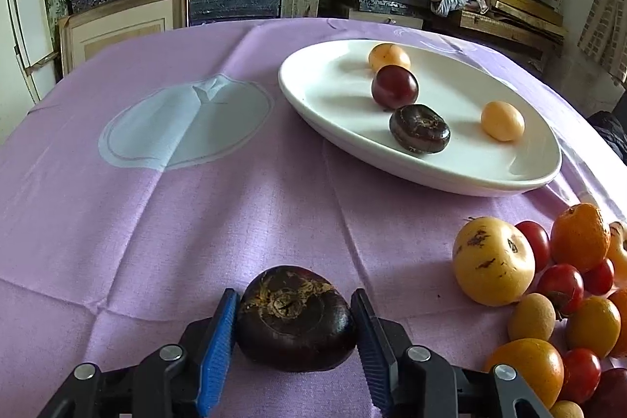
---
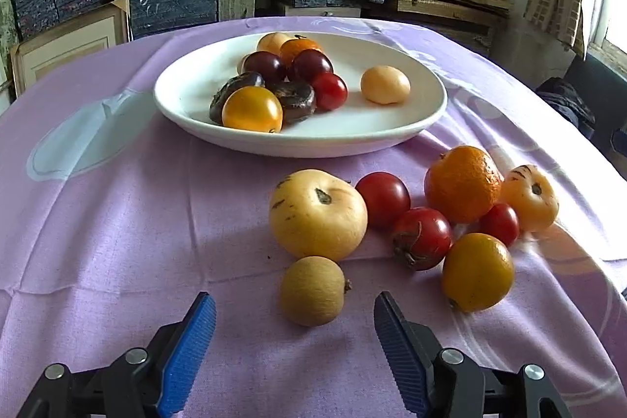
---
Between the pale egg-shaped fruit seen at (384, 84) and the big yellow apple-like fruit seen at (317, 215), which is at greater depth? pale egg-shaped fruit
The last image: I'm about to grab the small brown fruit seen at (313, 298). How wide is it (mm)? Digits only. 26
